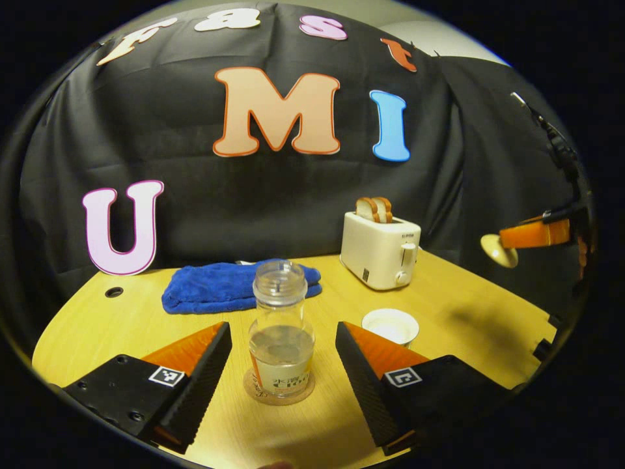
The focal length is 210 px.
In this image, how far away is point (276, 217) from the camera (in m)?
0.542

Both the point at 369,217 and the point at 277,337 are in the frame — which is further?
the point at 369,217

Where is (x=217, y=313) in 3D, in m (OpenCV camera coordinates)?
(-0.165, 0.161, 0.317)

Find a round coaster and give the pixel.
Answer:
(280,400)

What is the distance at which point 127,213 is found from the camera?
382 millimetres

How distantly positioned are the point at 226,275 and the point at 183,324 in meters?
0.153

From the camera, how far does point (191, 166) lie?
41.2 centimetres

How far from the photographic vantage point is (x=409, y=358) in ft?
0.283

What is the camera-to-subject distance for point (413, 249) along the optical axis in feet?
1.325

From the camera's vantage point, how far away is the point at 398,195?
0.637 m

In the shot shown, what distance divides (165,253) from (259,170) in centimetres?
35.4

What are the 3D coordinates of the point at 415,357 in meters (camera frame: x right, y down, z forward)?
(0.060, 0.076, 0.086)

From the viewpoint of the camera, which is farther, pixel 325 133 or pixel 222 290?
pixel 325 133

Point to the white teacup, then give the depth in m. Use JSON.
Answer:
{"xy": [390, 324], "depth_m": 0.262}

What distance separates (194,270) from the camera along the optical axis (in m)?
0.392

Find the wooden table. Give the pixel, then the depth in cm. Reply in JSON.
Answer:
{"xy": [455, 313], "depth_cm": 34.2}

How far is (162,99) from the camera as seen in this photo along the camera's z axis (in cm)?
31.5

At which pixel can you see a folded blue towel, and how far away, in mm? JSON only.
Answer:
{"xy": [234, 286], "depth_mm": 365}

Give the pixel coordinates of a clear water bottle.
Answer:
[281, 331]

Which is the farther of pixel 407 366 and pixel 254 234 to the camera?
pixel 254 234

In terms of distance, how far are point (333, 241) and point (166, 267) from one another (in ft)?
1.650

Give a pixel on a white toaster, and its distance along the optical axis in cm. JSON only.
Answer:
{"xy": [380, 251], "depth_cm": 41.1}

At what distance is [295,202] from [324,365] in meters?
0.441
